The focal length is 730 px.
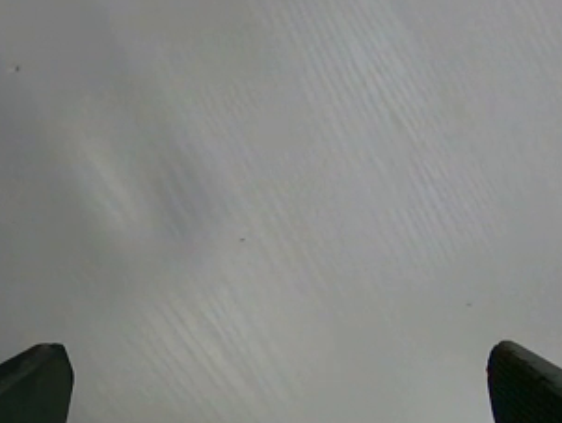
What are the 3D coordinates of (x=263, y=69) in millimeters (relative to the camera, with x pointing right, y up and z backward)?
(-7, 54, -287)

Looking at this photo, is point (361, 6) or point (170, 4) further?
point (361, 6)

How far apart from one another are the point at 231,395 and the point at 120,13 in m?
0.15

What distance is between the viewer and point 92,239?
273 mm

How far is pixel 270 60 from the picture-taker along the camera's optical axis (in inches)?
11.31

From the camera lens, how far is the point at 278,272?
29.6 cm

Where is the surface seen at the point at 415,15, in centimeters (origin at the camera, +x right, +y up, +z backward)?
(5.5, 7.9, -30.4)

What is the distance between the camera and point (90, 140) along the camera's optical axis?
269 millimetres

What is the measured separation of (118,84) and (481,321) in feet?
0.61

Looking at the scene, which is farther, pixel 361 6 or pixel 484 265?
pixel 484 265

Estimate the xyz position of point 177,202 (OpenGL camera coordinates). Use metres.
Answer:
(-0.040, 0.003, -0.281)

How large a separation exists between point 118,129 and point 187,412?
0.378 ft

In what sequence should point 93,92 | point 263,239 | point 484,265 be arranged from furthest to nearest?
point 484,265, point 263,239, point 93,92

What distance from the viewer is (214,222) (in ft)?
0.94

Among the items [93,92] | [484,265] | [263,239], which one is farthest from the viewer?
[484,265]

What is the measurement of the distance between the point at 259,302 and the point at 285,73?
91 millimetres

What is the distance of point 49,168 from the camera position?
0.27 m

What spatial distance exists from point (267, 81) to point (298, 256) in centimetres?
7.1

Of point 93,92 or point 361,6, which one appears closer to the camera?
point 93,92

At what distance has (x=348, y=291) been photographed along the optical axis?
30.6cm

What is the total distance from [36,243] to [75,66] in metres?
0.07

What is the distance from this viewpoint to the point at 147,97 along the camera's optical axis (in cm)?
27.4

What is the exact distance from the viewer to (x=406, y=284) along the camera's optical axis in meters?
0.31
